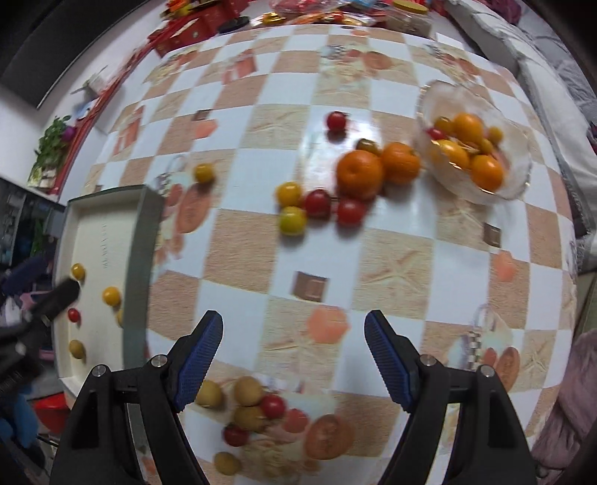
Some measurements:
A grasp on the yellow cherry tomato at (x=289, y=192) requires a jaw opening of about 0.020 m.
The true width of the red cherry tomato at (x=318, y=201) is 0.020 m.
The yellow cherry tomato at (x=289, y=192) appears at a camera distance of 0.172 m.
